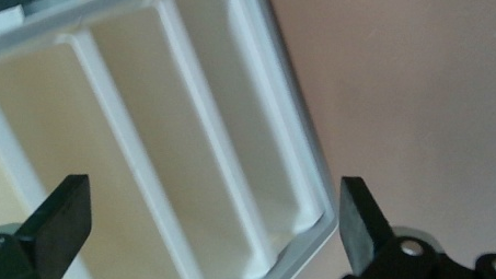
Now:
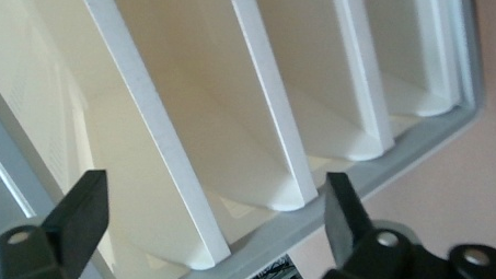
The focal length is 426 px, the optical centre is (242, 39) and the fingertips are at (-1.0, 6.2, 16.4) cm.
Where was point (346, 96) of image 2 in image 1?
[235, 226]
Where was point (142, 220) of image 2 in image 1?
out of view
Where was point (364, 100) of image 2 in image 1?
[248, 227]
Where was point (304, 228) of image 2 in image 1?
out of view
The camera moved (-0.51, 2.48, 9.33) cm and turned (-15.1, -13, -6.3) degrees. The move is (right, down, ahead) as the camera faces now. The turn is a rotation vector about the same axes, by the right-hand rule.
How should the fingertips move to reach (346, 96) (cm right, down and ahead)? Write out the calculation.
Same point in image 1: (235, 226)
Lens distortion: small
Without the rotation = (235, 226) rotated by (15.1, 13, 6.3) degrees = (317, 109)
Disparity in x = 317 − 346 = -29 px
Pixels from centre = 317 − 242 = 75 px
Depth = (focal length × move right − pixels from centre × move ahead) ÷ disparity = (426 × (-0.51) − 75 × 9.33) ÷ (-29) = (-217.26 − 699.75) ÷ (-29) = -917.01 ÷ (-29) = 31.6 cm
Right of the camera = (x − centre x) × depth ÷ focal length = (346 − 242) × 31.6 ÷ 426 = 7.7 cm
Down from the camera = (y − centre y) × depth ÷ focal length = (96 − 39) × 31.6 ÷ 426 = 4.2 cm
Offset = (right, down, depth) − fingertips = (7.7, 4.2, 31.6) − (-1.0, 6.2, 16.4) = (8.7, -2.0, 15.2) cm
Is that point where the fingertips would close? no
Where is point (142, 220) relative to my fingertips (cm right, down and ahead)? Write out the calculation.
Same point in image 1: out of view, so can't triangulate
Depth by eye ≈ 29.5 cm
Right of the camera = (x − centre x) × depth ÷ focal length = (142 − 242) × 29.5 ÷ 426 = -6.9 cm
Down from the camera = (y − centre y) × depth ÷ focal length = (220 − 39) × 29.5 ÷ 426 = 12.5 cm
Offset = (right, down, depth) − fingertips = (-6.9, 12.5, 29.5) − (-1.0, 6.2, 16.4) = (-5.9, 6.3, 13.1) cm
Is that point where the fingertips would close? no
